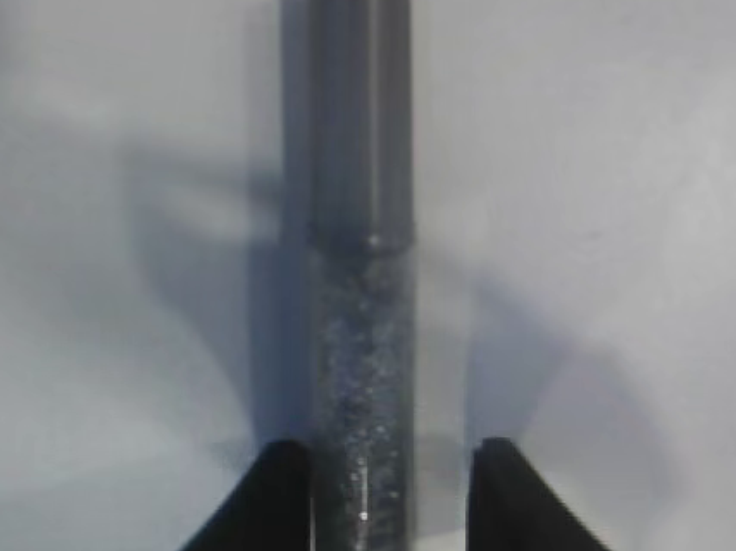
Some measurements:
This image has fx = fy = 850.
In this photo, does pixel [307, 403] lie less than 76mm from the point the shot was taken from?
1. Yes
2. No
2
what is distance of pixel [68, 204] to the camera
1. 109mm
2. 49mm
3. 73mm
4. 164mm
1
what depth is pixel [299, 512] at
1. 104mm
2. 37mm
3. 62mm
1
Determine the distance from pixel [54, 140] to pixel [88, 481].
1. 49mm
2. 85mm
1
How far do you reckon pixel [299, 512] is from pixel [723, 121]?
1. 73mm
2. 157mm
1
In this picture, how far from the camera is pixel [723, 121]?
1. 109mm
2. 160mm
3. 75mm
1
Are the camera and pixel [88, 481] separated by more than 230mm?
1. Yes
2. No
2
